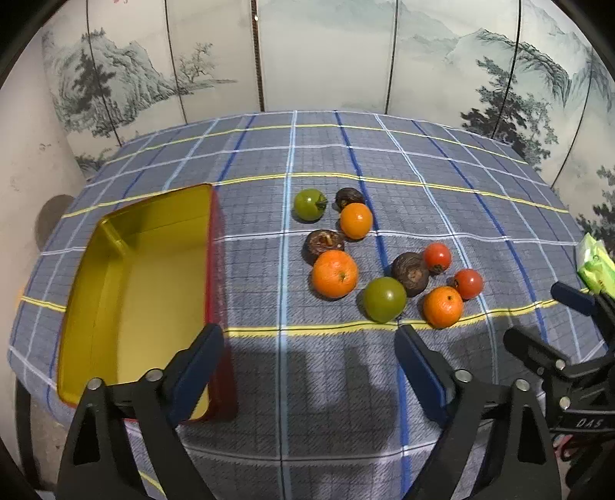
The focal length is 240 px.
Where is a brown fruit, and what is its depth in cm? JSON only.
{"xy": [323, 243], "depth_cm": 21.9}
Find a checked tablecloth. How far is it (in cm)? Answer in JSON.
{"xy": [384, 154], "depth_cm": 37.4}
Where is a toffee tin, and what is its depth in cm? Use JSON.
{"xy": [127, 269], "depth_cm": 22.6}
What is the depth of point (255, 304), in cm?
20.5
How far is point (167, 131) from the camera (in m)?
0.51
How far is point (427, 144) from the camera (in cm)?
41.9
